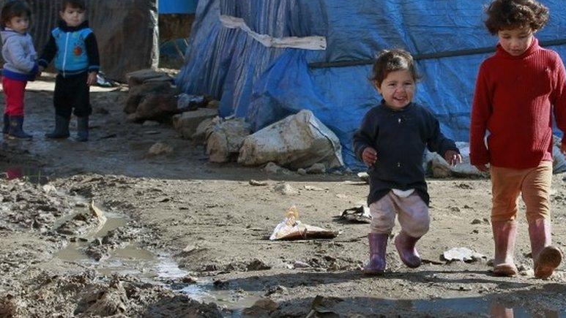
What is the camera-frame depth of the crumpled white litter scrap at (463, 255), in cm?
583.6
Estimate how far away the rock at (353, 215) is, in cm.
691.8
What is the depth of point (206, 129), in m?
10.000
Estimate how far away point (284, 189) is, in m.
7.920
